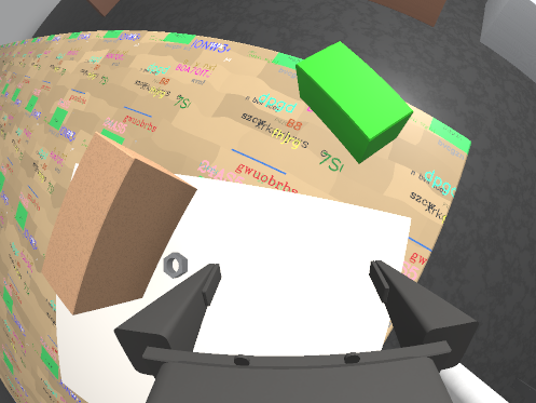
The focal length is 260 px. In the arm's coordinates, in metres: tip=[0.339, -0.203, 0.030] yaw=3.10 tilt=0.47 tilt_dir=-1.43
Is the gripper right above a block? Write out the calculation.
Block: pixel (352, 101)
Where the gripper would land: (302, 263)
Gap right in the picture ≈ 0.039 m
Gap up in the picture ≈ 0.110 m
Picture right, in the arm's axes = (cos(yaw), sin(yaw)) = (cos(3.10), sin(3.10)) = (-0.999, 0.042)
Picture up, in the arm's axes = (-sin(yaw), cos(yaw)) = (-0.042, -0.999)
Move = gap right · picture right + gap up · picture up = 0.039 · (-0.999, 0.042) + 0.110 · (-0.042, -0.999) = (-0.044, -0.108) m
Goal = tip + move = (0.339, -0.203) + (-0.044, -0.108) = (0.295, -0.311) m
Length of the move = √((-0.044)² + (-0.108)²) = 0.117 m
Lined up (within 0.02 m)? 0.117 ≥ 0.02, so no
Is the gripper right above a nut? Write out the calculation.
Nut: pixel (170, 268)
Where the gripper would land: (302, 263)
Gap right in the picture ≈ -0.114 m
Gap up in the picture ≈ -0.005 m
Picture right, in the arm's axes = (cos(yaw), sin(yaw)) = (cos(3.10), sin(3.10)) = (-0.999, 0.042)
Picture up, in the arm's axes = (-sin(yaw), cos(yaw)) = (-0.042, -0.999)
Move = gap right · picture right + gap up · picture up = -0.114 · (-0.999, 0.042) + (-0.005) · (-0.042, -0.999) = (0.114, 0.000) m
Goal = tip + move = (0.339, -0.203) + (0.114, 0.000) = (0.453, -0.203) m
Length of the move = √(0.114² + 0.000²) = 0.114 m
Lined up (within 0.02 m)? 0.114 ≥ 0.02, so no
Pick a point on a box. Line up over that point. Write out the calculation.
Box: pixel (112, 227)
Where the gripper would land: (302, 263)
Gap right in the picture ≈ -0.114 m
Gap up in the picture ≈ 0.025 m
Picture right, in the arm's axes = (cos(yaw), sin(yaw)) = (cos(3.10), sin(3.10)) = (-0.999, 0.042)
Picture up, in the arm's axes = (-sin(yaw), cos(yaw)) = (-0.042, -0.999)
Move = gap right · picture right + gap up · picture up = -0.114 · (-0.999, 0.042) + 0.025 · (-0.042, -0.999) = (0.113, -0.030) m
Goal = tip + move = (0.339, -0.203) + (0.113, -0.030) = (0.452, -0.233) m
Length of the move = √(0.113² + (-0.030)²) = 0.117 m
Already lined up (within 0.02 m)? 0.117 ≥ 0.02, so no
